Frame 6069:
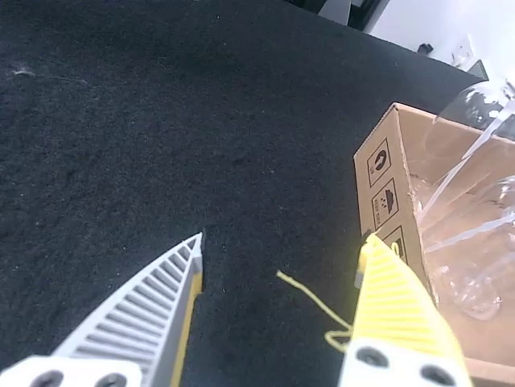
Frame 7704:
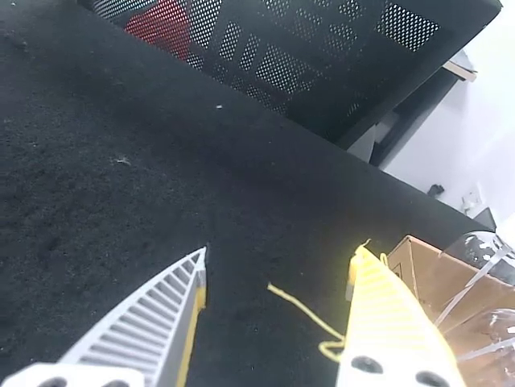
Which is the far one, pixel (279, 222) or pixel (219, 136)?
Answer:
Pixel (219, 136)
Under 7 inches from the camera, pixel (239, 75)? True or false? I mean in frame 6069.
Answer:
False
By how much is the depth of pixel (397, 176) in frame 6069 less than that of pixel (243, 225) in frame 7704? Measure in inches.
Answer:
4.5 inches
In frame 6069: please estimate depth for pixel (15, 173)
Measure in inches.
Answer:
7.8 inches
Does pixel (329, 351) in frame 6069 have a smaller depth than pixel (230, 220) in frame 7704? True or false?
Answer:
True
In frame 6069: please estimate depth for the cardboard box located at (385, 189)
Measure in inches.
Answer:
8.3 inches
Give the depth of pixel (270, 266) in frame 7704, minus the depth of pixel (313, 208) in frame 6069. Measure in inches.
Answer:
2.4 inches
